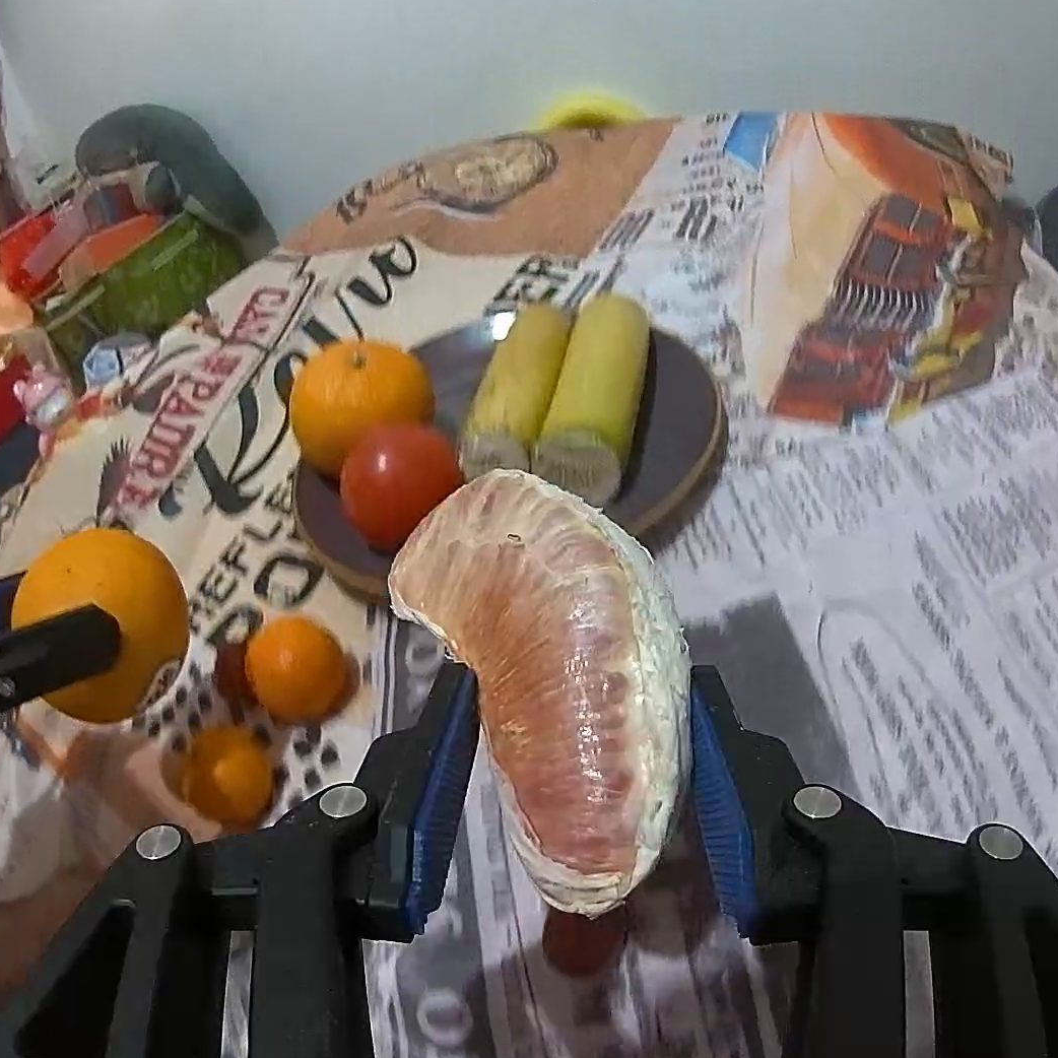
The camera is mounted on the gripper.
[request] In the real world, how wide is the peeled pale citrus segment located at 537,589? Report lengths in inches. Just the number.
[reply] 1.5
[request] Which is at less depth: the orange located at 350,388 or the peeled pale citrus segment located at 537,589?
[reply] peeled pale citrus segment
